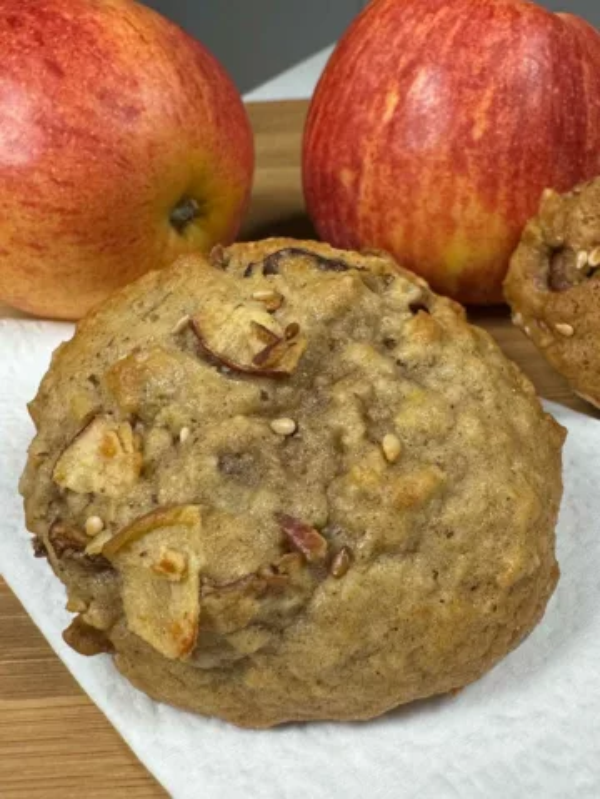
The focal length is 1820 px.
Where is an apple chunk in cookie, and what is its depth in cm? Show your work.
Position in the image: (160, 576)
Endpoints: (157, 510), (167, 656)
Span in the image = sqrt((167 - 157)^2 + (656 - 510)^2) = 146 px
True span: about 2.1 cm
Depth = focal length * true span / span in the image = 1820 * 2.1 / 146 = 26.2 cm
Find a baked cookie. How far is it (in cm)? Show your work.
Position in the image: (292, 485)
Endpoints: (37, 430), (552, 545)
Span in the image = sqrt((552 - 37)^2 + (545 - 430)^2) = 528 px
True span: about 8.0 cm
Depth = focal length * true span / span in the image = 1820 * 8.0 / 528 = 27.6 cm
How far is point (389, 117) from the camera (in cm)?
37.1
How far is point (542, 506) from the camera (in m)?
0.283
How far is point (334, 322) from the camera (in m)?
0.291
